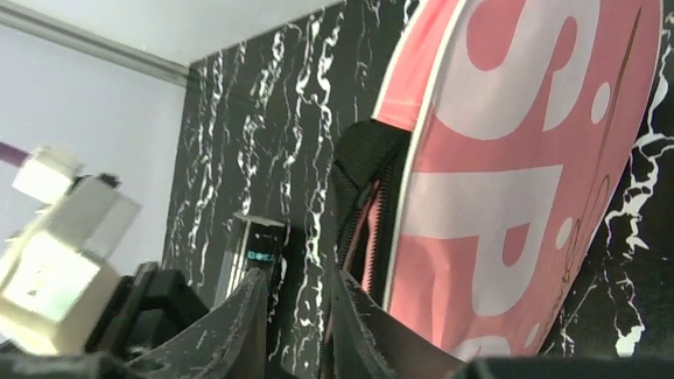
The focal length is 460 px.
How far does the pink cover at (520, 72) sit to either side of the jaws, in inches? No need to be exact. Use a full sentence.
Lining my fingers up with the pink cover takes a sideways move of 3 inches right.

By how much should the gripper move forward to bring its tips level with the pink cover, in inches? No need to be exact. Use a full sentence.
Counting only the direction the gripper points, the pink cover is ahead of the jaw tips by 3 inches.

